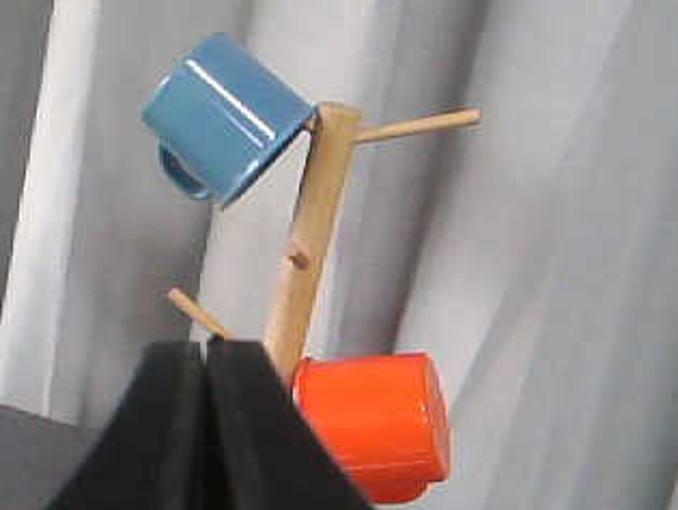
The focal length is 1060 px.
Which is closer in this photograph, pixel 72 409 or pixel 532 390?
pixel 532 390

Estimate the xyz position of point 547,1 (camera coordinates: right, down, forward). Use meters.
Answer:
(0.116, -0.142, 0.605)

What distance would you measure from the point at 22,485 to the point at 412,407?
267mm

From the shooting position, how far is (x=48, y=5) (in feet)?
2.235

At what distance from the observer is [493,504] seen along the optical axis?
0.705m

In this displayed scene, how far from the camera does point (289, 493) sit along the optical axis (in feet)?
0.273

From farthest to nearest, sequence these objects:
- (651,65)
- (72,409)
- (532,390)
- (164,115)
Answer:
(72,409) → (532,390) → (651,65) → (164,115)

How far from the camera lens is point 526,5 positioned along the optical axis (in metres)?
0.612

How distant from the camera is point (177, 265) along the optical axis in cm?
73.0

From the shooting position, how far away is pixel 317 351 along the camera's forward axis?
694mm

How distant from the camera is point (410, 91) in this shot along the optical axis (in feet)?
2.158

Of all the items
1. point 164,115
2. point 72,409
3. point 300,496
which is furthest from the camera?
point 72,409

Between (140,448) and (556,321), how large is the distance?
58.5 centimetres

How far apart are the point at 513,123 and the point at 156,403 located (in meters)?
0.554

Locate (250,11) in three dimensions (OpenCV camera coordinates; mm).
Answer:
(-55, -154, 660)

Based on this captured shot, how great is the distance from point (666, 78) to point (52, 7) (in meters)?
0.379

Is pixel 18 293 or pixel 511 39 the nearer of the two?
pixel 511 39

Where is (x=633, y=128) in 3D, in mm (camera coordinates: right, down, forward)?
(163, -72, 616)

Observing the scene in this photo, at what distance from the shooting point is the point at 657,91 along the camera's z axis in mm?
611

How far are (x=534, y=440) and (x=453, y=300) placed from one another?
10.0cm

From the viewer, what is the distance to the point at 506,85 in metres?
0.627

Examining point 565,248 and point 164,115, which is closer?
point 164,115

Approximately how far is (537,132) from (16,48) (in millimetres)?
346
